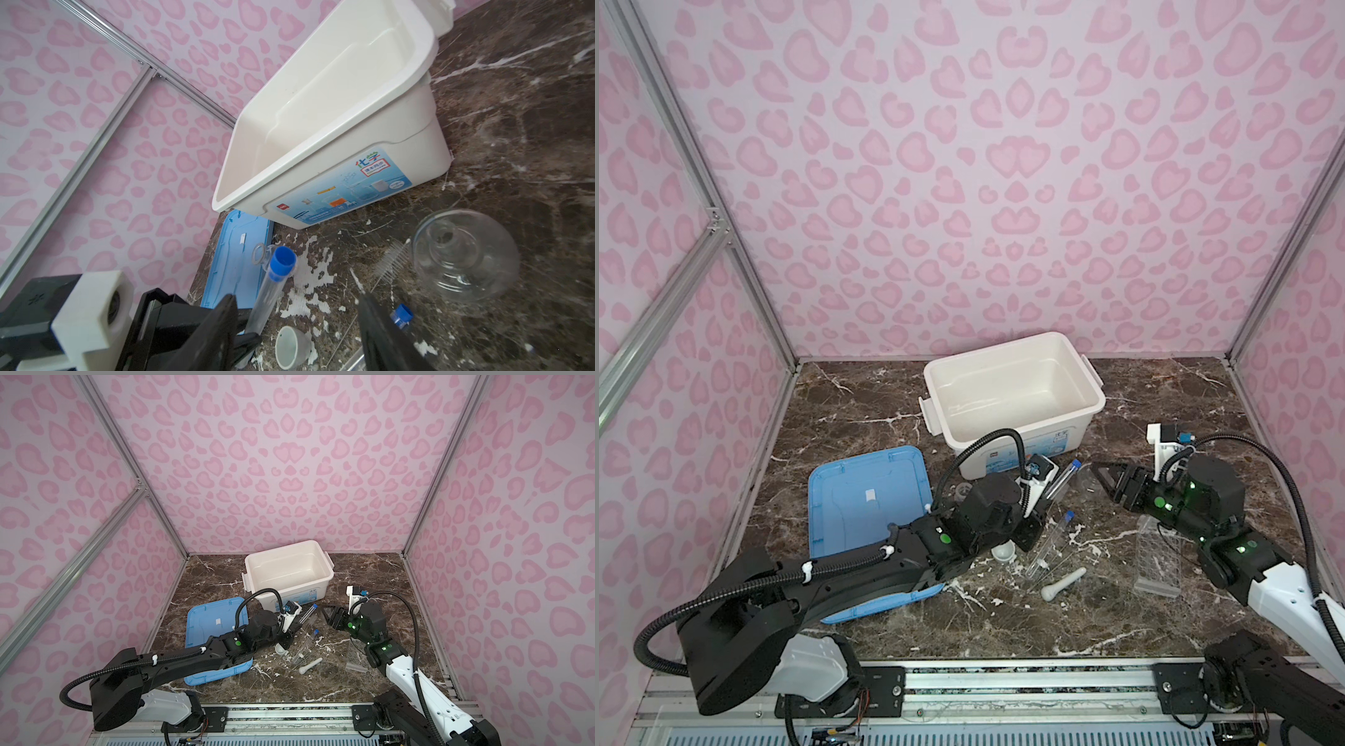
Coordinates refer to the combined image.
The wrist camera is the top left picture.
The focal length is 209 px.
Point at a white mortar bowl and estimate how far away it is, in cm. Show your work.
Pixel: (292, 347)
Endpoints: (275, 343), (307, 356)
Span in pixels = √((307 − 275)² + (356 − 343)²) = 35 px
Physical span ≈ 4.7 cm
Distance from the camera = focal length × physical span / span in pixels = 209 × 4.7 / 35 = 28.1 cm
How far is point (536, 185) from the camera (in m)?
0.202
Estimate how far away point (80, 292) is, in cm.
11.5
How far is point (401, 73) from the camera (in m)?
0.149
